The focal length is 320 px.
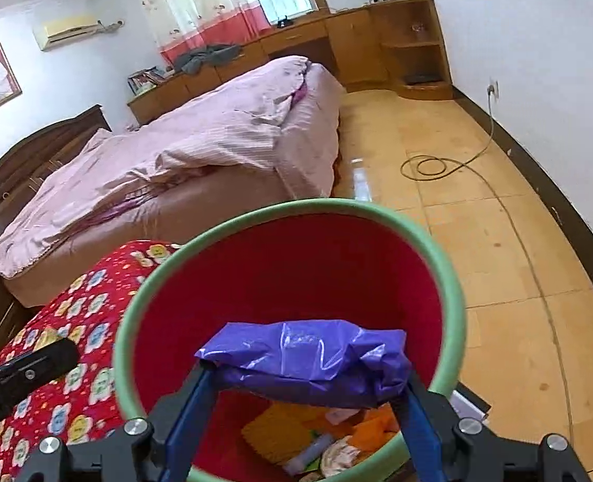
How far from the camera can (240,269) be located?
0.312 m

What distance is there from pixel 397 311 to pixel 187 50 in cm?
372.2

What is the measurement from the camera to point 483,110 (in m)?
1.453

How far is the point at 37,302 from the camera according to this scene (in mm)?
1371

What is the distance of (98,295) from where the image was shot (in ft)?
1.185

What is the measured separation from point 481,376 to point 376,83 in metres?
2.653

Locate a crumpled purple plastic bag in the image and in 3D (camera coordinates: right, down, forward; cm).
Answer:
(307, 354), at (0.4, 3.8, 10.4)

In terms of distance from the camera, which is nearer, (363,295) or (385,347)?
(385,347)

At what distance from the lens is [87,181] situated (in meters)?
1.614

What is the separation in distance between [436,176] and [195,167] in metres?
1.007

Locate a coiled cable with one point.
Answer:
(428,166)

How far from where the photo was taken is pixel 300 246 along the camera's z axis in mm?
307

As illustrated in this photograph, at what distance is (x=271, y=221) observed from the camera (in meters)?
0.300

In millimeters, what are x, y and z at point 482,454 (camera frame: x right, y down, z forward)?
(44, 49, 54)

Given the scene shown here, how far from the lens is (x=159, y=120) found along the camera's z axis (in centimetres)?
221.6

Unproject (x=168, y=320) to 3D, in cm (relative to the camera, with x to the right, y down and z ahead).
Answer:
(-11.2, 6.8, 26.0)

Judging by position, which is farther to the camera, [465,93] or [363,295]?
[465,93]

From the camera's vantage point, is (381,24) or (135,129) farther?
(135,129)

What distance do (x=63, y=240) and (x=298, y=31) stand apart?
2.599 meters
